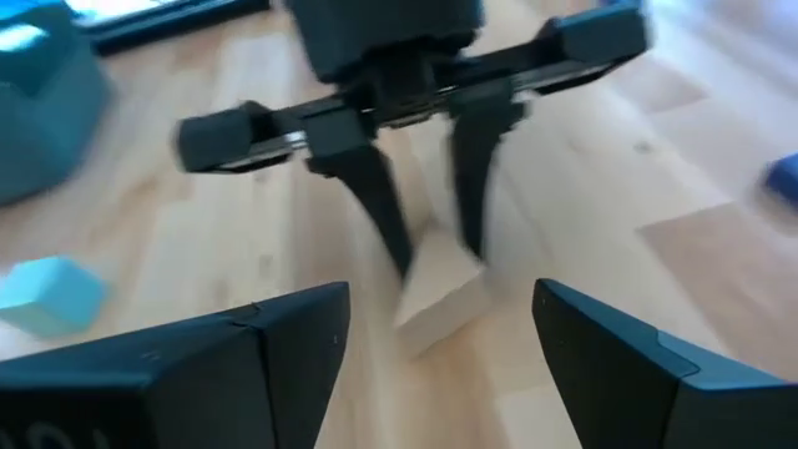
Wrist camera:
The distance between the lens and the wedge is 164 mm.
